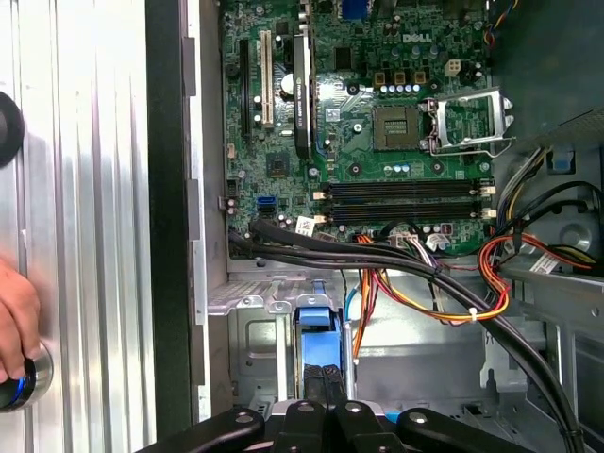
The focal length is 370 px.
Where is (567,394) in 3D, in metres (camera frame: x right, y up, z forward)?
(0.175, -0.107, 0.243)

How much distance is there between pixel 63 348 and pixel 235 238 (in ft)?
0.711

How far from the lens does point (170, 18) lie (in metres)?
0.192

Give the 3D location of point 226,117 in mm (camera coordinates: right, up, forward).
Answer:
(-71, 105, 346)

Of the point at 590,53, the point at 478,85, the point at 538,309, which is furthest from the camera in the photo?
the point at 478,85

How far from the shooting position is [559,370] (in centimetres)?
25.2

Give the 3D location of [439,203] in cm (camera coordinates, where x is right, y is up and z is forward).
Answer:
(12.4, 2.5, 33.6)

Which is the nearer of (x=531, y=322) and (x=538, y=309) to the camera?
(x=538, y=309)

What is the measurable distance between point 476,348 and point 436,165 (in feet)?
0.584

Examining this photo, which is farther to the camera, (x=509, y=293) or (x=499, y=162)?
(x=499, y=162)

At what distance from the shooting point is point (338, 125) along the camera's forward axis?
34.4cm

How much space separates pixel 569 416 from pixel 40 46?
537 millimetres

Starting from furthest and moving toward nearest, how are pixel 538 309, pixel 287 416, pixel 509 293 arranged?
pixel 509 293 → pixel 538 309 → pixel 287 416

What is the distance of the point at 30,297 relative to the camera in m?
0.356

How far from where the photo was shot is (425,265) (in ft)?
0.917

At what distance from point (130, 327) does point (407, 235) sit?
10.96 inches

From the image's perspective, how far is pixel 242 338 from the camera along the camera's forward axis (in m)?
0.358

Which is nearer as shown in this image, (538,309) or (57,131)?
(538,309)

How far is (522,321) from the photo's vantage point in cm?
29.2

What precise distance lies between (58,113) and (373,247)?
33.6cm

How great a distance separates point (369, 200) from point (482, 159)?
11.1 cm

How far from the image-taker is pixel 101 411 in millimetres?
365

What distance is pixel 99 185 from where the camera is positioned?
14.44 inches
